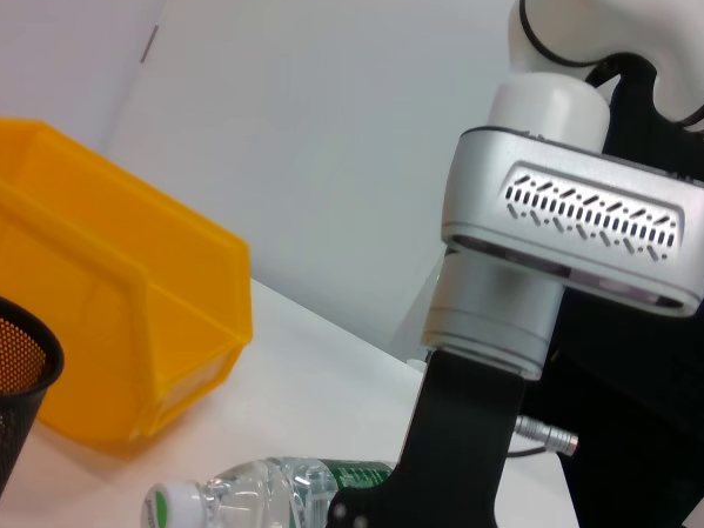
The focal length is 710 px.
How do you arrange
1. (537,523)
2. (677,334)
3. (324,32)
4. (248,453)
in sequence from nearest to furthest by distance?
(248,453) < (537,523) < (324,32) < (677,334)

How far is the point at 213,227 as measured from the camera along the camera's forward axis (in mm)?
503

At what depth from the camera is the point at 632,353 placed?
3.380 feet

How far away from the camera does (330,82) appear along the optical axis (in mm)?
799

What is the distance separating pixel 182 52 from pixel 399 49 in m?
0.239

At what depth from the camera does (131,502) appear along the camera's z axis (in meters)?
0.394

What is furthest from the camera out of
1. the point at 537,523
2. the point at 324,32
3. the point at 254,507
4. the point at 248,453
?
the point at 324,32

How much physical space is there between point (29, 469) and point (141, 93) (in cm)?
53.3

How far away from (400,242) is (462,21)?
25.1 cm

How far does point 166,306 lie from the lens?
1.674 ft

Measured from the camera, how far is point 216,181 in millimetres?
833

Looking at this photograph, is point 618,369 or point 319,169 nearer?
point 319,169

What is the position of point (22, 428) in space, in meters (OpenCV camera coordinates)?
(-0.127, 0.063, 0.277)

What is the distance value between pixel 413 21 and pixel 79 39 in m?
0.341

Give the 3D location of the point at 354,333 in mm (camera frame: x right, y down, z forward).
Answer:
(3, 85, 869)

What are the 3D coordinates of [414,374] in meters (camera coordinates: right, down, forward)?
(0.069, 0.123, 0.794)

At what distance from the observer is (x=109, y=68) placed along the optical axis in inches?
29.42

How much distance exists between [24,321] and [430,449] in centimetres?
18.7

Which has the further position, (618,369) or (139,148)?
(618,369)

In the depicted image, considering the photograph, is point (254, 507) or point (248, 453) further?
point (248, 453)

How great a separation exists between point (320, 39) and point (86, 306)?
49.7 centimetres

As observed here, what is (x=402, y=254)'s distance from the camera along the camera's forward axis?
2.760 ft

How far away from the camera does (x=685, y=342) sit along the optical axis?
1.005 m
